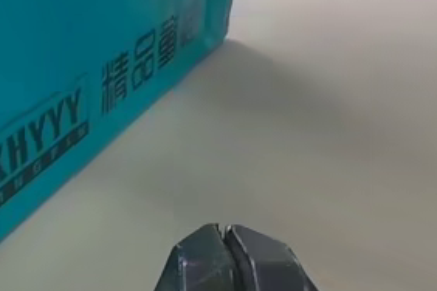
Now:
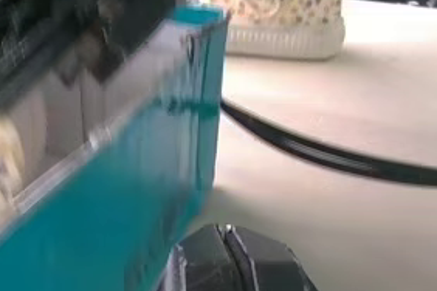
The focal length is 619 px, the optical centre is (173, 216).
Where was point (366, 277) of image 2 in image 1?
[338, 102]
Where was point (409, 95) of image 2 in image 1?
out of view
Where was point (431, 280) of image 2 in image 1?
[406, 110]
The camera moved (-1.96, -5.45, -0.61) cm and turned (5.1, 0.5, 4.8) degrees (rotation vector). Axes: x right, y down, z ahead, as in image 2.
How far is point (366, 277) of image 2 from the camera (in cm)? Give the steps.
Same point in image 1: (338, 102)
Lens distortion: small
With the camera's turn undone = (338, 102) rotated by (-5.1, -0.5, -4.8) degrees = (322, 145)
Disparity in y = 145 - 277 = -132 px
Pixels from centre = 145 - 216 = -71 px
Depth = (focal length · move down - pixels from centre · move ahead) / disparity = (619 · (-5.45) - (-71) · (-0.61)) / (-132) = (-3373.55 - 43.31) / (-132) = -3416.86 / (-132) = 25.9 cm
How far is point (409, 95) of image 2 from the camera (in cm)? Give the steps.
Same point in image 1: out of view, so can't triangulate
Estimated depth ≈ 41.5 cm
